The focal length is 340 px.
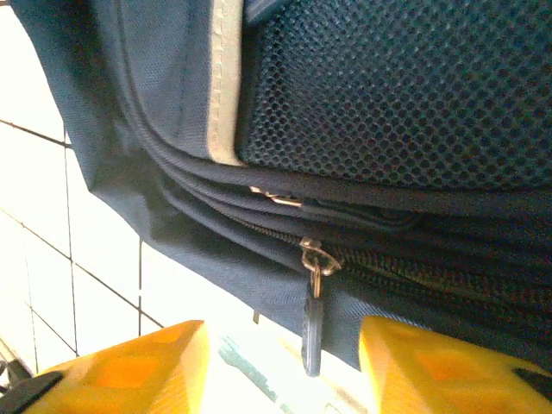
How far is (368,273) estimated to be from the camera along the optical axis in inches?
3.83

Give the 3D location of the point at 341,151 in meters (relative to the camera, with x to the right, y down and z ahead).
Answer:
(0.016, -0.014, 0.083)

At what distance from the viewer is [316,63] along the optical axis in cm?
8.3

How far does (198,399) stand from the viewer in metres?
0.087

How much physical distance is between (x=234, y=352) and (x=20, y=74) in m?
0.295

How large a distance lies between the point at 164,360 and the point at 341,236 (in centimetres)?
5.4

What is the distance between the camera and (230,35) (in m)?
0.085

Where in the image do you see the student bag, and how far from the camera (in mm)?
[388, 86], 74 mm

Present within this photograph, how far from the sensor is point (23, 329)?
1.328 feet

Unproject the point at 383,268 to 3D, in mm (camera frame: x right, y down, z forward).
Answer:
(29, 16, 92)

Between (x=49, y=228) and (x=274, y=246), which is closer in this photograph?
(x=274, y=246)

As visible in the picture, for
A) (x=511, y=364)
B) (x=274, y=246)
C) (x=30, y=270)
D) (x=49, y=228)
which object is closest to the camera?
(x=511, y=364)

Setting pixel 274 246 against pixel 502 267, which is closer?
pixel 502 267

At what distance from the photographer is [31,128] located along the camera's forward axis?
0.964 ft

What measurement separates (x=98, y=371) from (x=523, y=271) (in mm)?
94

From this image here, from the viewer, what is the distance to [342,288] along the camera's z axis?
9.9 cm

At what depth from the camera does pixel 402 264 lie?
0.090 m
